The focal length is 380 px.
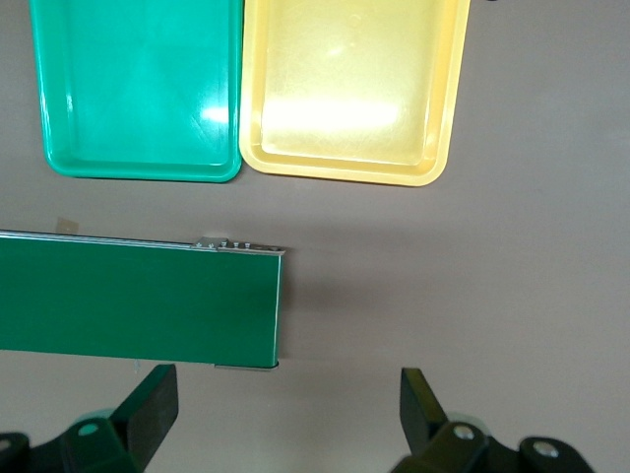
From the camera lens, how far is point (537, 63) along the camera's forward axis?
48.6cm

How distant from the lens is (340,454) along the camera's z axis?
1.946 feet

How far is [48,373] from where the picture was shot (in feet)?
1.862

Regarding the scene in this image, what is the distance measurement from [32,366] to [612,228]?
864 millimetres

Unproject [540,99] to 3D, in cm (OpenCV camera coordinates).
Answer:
(29.3, -18.2, 49.4)

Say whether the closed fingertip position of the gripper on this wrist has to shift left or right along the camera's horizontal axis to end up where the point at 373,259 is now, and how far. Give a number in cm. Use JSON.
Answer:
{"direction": "right", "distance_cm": 8.9}

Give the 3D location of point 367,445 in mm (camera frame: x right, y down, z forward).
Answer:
(78, 324, 590)

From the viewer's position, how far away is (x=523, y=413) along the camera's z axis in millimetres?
580

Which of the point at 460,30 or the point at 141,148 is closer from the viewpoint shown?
the point at 460,30

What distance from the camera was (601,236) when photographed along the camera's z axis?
20.83 inches

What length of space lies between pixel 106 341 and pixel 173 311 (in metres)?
0.097

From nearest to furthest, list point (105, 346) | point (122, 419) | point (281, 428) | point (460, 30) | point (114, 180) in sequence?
1. point (122, 419)
2. point (460, 30)
3. point (105, 346)
4. point (114, 180)
5. point (281, 428)

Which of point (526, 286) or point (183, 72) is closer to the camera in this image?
point (183, 72)

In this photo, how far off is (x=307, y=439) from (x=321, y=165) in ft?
1.369

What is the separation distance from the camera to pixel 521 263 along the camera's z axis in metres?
0.536

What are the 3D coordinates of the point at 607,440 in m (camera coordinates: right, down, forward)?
(0.452, 0.315, 0.589)

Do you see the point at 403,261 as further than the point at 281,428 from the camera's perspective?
No

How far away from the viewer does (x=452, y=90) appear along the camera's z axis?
470 millimetres

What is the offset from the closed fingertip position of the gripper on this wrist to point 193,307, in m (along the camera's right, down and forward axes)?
(-0.145, 0.028, 0.313)

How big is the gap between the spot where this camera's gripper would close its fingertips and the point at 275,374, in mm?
432

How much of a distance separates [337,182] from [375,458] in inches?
17.07

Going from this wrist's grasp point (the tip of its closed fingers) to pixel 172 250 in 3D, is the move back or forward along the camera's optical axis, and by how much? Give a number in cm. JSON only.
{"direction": "forward", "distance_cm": 29.8}

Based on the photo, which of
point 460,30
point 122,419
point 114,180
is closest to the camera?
point 122,419

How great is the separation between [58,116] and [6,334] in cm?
28.6

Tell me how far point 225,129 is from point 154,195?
13.4 cm

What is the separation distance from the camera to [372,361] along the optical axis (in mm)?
563

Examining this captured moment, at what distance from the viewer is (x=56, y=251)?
0.461m
